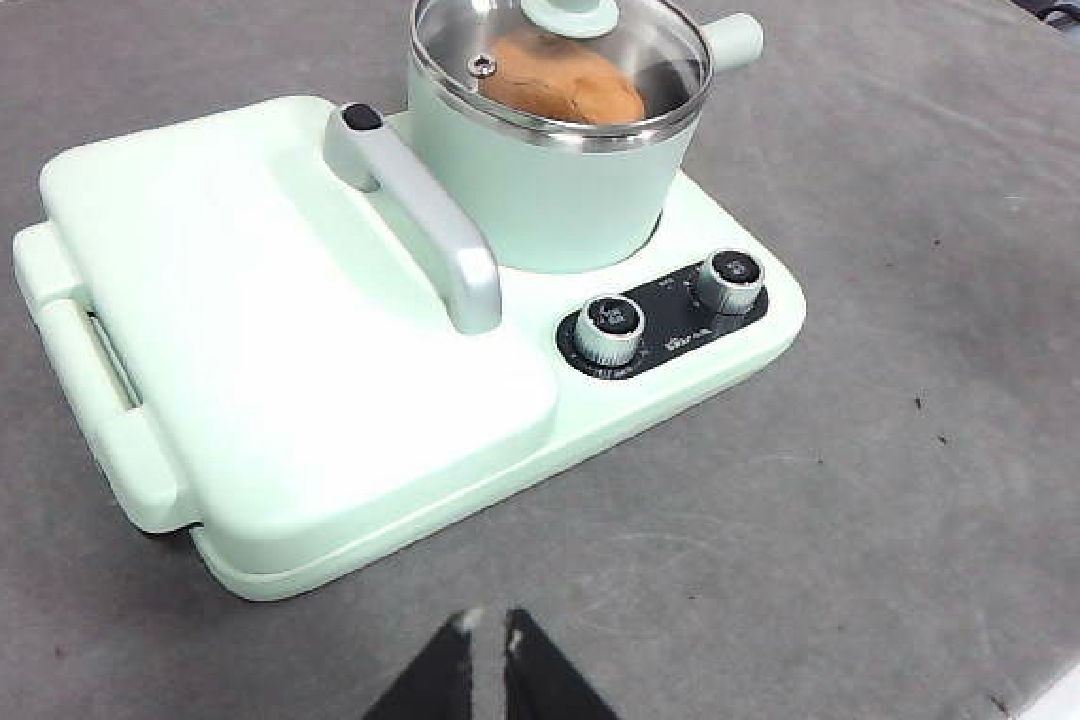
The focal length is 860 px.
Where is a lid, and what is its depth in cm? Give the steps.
Position in the image: (591, 65)
Edge pixels: (418, 65), (710, 65)
Span in pixels = 710 - 418 = 292 px
Actual span ≈ 14.9 cm
Distance = focal length * actual span / span in pixels = 860 * 14.9 / 292 = 43.9 cm
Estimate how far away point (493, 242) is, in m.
0.464
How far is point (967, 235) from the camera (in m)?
0.625
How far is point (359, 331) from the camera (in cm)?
38.5
